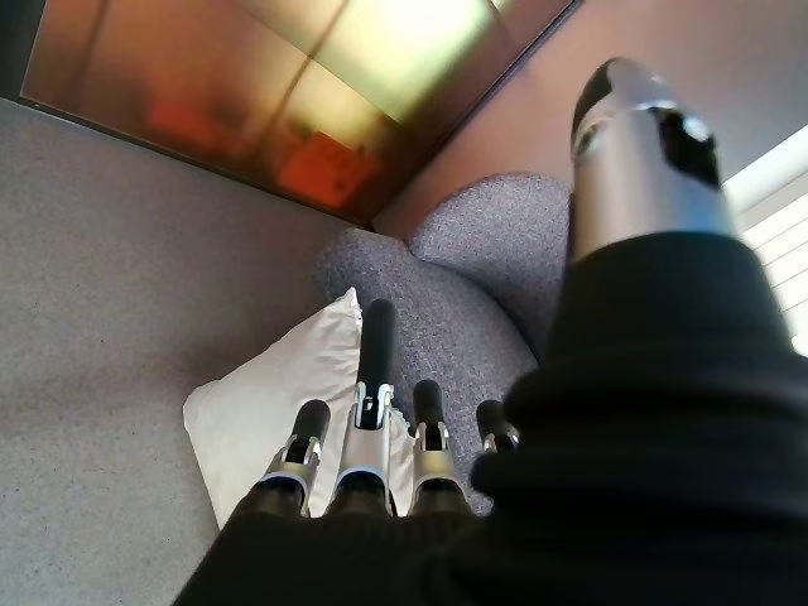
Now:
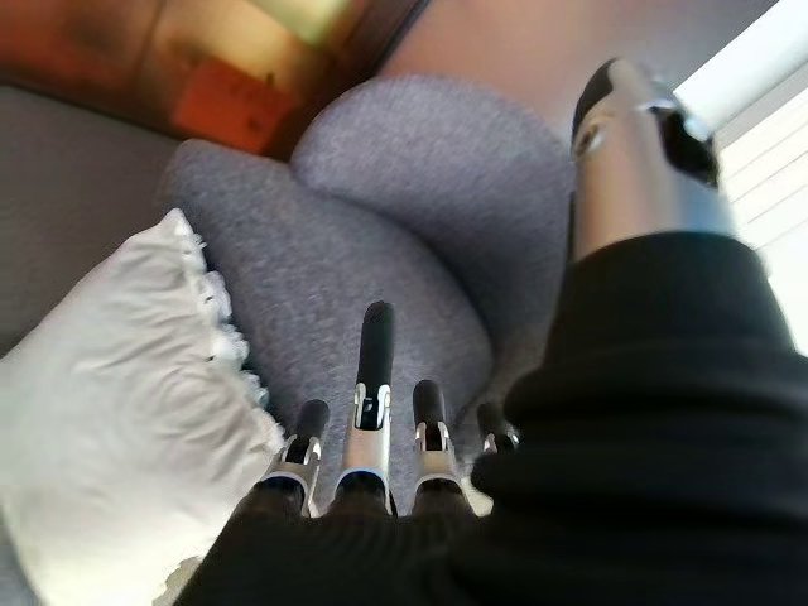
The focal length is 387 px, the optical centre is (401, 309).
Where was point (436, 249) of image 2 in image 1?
[503, 304]
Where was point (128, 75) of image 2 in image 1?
[253, 147]
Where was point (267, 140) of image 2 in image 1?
[347, 196]
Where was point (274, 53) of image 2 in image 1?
[368, 130]
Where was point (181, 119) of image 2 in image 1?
[286, 181]
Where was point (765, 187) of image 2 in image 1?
[789, 260]
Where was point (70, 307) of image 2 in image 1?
[284, 357]
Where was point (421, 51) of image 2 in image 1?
[488, 130]
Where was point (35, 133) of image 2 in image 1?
[188, 196]
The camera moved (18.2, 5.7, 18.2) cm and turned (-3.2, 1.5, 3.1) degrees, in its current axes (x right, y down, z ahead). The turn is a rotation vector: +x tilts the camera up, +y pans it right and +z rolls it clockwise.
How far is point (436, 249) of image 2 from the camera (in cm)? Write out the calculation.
In image 1: (503, 304)
Lens distortion: small
With the camera's turn undone = (503, 304) rotated by (3.2, -1.5, -3.1) degrees = (491, 277)
Parallax in x = 491 - 436 = 55 px
Pixels from centre = 491 - 401 = 90 px
Depth = (focal length · move right - pixels from centre · move ahead) / parallax = (387 · 18.2 - 90 · 18.2) / 55 = (7043.4 - 1638) / 55 = 5405.4 / 55 = 98.3 cm
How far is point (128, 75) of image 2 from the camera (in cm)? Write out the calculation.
In image 1: (253, 147)
Lens distortion: small
With the camera's turn undone = (253, 147) rotated by (3.2, -1.5, -3.1) degrees = (228, 128)
Parallax in x = 228 - 128 = 100 px
Pixels from centre = 228 - 401 = -173 px
Depth = (focal length · move right - pixels from centre · move ahead) / parallax = (387 · 18.2 - (-173) · 18.2) / 100 = (7043.4 - (-3148.6)) / 100 = 10192 / 100 = 101.9 cm
